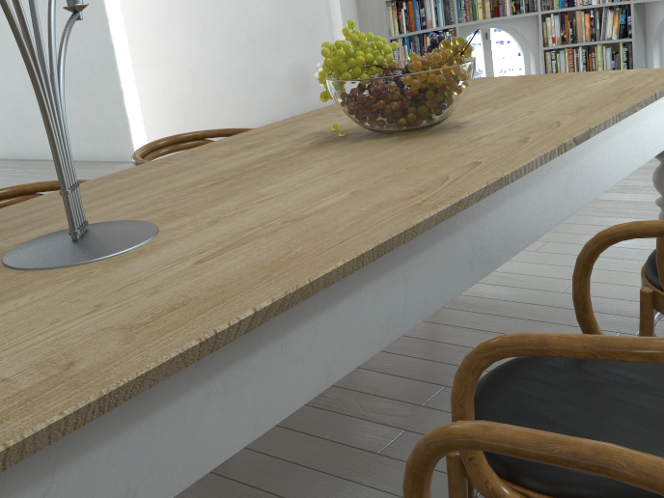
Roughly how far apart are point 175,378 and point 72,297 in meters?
0.27

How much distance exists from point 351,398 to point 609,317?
0.93 metres

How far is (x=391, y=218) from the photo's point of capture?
135cm

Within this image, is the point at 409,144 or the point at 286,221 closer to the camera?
the point at 286,221

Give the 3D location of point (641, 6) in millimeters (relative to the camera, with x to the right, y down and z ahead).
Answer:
(3220, -2528, 8909)

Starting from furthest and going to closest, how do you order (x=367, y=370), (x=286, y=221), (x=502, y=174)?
(x=367, y=370), (x=502, y=174), (x=286, y=221)

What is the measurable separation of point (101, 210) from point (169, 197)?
0.14m

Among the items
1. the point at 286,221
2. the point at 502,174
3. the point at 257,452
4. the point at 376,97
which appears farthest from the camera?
the point at 257,452

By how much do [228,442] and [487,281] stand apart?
233 cm

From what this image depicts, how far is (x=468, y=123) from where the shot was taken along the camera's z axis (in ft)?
6.82

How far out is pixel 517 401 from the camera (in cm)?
137

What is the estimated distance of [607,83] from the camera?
237 centimetres

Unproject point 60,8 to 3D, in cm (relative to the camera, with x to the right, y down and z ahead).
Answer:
(-225, -200, 701)

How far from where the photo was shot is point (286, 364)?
116 centimetres

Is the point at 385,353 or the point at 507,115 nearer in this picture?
the point at 507,115

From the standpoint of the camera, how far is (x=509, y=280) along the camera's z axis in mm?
3271

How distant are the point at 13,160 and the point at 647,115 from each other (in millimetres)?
7022

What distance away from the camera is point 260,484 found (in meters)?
2.15

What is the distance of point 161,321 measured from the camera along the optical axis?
3.45 feet

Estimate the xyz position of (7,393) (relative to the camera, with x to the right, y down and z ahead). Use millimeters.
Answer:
(-345, 153, 907)

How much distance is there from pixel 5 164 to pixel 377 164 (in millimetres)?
6919

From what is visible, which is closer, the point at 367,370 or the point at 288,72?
the point at 367,370

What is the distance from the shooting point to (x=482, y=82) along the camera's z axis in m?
2.75
